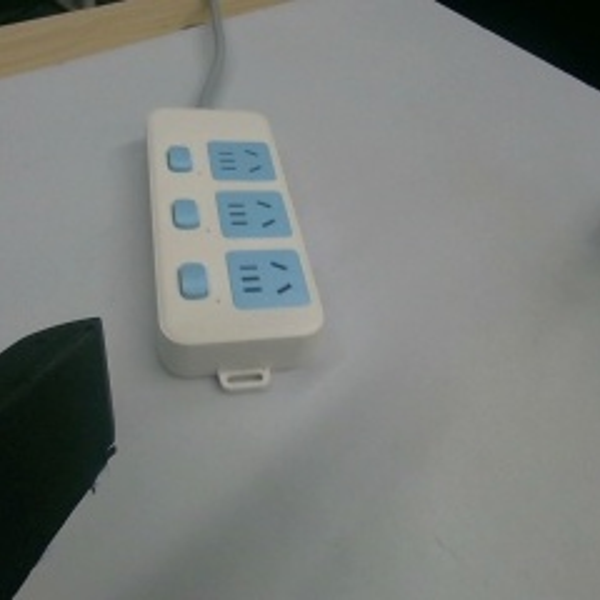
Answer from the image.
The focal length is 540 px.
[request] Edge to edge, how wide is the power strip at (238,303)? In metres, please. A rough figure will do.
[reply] Close to 0.07 metres.
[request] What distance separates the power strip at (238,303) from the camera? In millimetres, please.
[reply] I'd say 235 millimetres.
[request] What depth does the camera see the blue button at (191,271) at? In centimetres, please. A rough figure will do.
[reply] Maybe 24 centimetres.
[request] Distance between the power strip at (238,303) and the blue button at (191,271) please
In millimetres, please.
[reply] That's roughly 26 millimetres.
